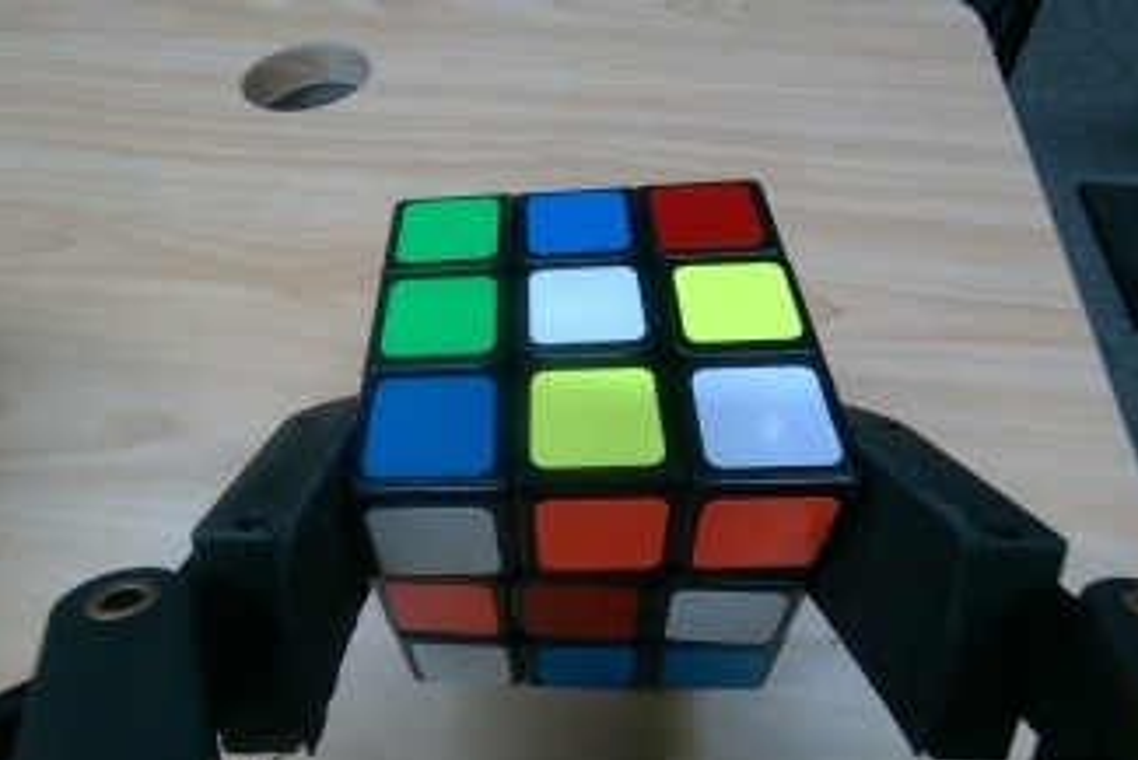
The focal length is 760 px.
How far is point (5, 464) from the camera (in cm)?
18.7
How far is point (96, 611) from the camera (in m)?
0.065
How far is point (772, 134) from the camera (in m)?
0.248
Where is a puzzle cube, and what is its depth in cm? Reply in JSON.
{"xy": [593, 422], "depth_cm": 8.4}
